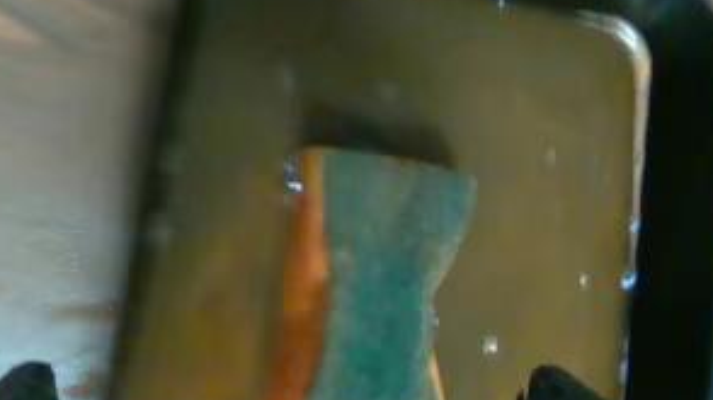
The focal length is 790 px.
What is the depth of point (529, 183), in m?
0.285
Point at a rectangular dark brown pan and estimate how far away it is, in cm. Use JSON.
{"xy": [406, 32], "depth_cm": 28.4}
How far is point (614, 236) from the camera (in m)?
0.288
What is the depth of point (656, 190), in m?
0.284
